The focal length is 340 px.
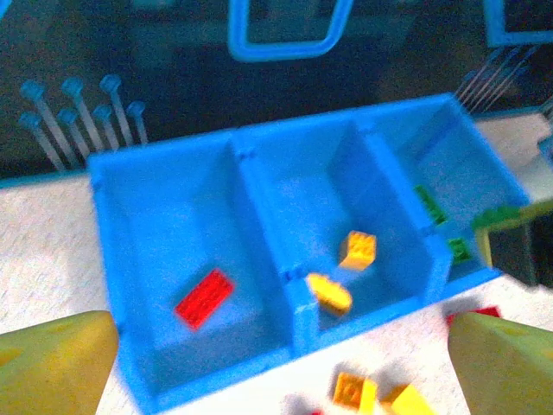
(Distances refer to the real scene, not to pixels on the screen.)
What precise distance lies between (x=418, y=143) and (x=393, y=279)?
22.4 cm

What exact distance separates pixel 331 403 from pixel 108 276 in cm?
26.1

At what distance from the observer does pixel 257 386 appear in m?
0.352

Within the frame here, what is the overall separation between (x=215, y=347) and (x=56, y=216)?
0.817 feet

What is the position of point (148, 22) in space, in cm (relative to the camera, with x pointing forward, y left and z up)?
(31.5, 12.1, 17.5)

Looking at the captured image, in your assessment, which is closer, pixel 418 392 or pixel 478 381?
pixel 478 381

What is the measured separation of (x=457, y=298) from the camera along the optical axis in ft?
1.432

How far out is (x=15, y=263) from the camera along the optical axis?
372 mm

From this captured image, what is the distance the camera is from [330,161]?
0.470 meters

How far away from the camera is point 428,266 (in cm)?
34.4

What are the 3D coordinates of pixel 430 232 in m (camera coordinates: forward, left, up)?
(0.343, -0.158, -0.026)

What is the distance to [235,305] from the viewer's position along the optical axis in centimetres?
38.4

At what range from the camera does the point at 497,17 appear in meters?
0.440

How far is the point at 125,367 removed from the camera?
0.814ft

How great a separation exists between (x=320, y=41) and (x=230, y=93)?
12.4cm

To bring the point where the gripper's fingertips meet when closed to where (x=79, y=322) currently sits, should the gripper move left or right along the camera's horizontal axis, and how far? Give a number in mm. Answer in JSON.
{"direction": "left", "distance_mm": 49}

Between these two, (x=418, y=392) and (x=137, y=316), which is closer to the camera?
(x=137, y=316)

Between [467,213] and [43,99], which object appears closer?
[43,99]

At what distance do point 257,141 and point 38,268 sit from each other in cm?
28.4

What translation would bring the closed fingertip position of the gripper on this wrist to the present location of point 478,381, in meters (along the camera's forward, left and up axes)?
(-0.013, -0.048, -0.008)

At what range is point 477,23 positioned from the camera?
1.440ft

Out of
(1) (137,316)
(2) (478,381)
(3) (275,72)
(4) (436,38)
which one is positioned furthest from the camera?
(4) (436,38)

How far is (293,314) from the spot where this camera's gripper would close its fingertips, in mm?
209

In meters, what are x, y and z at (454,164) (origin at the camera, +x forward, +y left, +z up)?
(0.470, -0.251, 0.059)

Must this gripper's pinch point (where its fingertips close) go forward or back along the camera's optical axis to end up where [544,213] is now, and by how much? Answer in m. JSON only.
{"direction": "forward", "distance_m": 0.168}

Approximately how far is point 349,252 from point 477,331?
0.322 meters

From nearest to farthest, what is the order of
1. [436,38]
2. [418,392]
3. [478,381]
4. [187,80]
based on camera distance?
[478,381] → [418,392] → [187,80] → [436,38]
